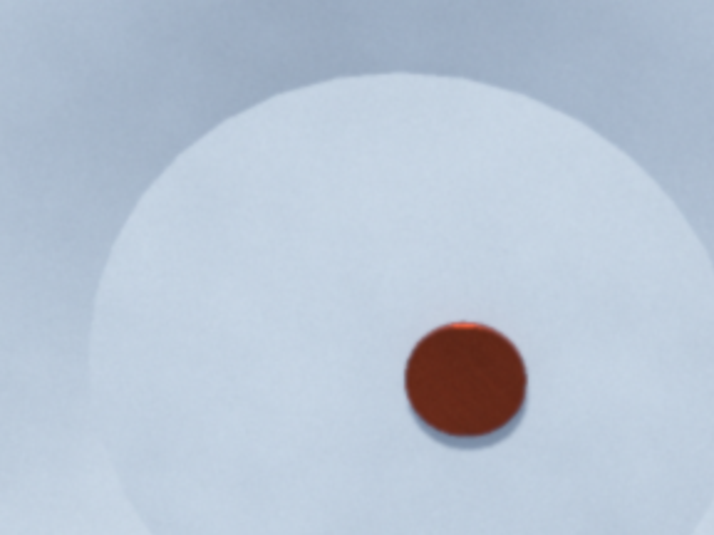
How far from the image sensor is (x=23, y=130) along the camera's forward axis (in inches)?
7.38

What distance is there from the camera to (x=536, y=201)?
0.185 metres

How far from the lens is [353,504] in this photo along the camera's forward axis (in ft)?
0.689

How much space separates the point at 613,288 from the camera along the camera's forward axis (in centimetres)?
18.8

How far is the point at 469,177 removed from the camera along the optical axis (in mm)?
185

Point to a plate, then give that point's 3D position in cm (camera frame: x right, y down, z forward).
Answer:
(350,167), at (-0.1, -1.8, 18.8)

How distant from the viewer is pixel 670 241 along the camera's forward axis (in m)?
0.183

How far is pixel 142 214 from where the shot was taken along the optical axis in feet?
0.647

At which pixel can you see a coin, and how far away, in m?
[464,380], 0.196 m
